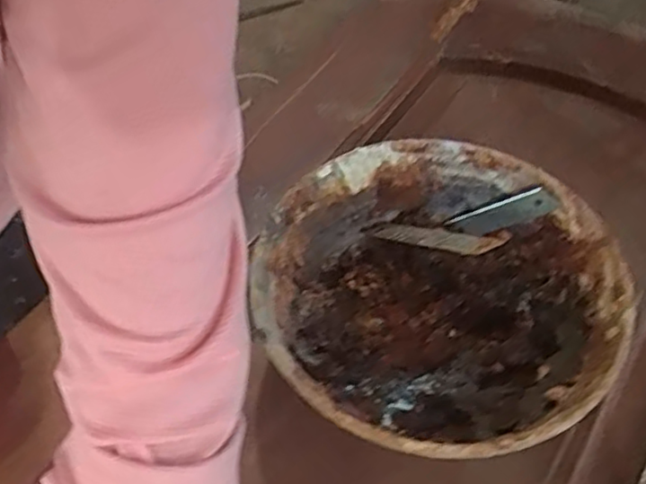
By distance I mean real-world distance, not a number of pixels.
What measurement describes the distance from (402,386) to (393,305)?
0.063m

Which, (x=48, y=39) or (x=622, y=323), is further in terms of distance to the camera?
(x=622, y=323)

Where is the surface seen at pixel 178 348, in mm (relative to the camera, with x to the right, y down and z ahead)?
(-56, 42, 260)

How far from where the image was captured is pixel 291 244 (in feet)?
1.398

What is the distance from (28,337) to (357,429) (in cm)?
24.5

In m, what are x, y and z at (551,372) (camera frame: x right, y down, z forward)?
(0.136, 0.077, 0.394)

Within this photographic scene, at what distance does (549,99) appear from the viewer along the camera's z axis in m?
0.604

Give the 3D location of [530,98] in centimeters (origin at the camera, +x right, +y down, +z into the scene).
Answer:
(19.1, -13.2, 61.4)

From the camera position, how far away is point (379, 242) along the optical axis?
1.502 ft

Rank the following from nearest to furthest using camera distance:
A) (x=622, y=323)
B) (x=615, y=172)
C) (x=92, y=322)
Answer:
(x=92, y=322)
(x=622, y=323)
(x=615, y=172)

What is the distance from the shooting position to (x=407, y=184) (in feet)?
1.518

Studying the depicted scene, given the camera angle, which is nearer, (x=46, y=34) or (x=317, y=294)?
(x=46, y=34)

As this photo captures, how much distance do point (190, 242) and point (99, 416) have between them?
0.079 metres

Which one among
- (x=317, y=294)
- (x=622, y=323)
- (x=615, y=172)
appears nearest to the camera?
(x=622, y=323)

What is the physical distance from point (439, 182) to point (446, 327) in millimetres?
102

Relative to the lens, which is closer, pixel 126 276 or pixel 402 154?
pixel 126 276

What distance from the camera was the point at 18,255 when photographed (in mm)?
467

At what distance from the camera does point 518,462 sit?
0.386m

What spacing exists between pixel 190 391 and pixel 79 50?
0.440 ft

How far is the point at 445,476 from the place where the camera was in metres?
0.386

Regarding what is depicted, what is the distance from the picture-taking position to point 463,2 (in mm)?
686

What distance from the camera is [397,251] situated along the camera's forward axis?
45.2cm

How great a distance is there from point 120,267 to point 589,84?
1.588ft
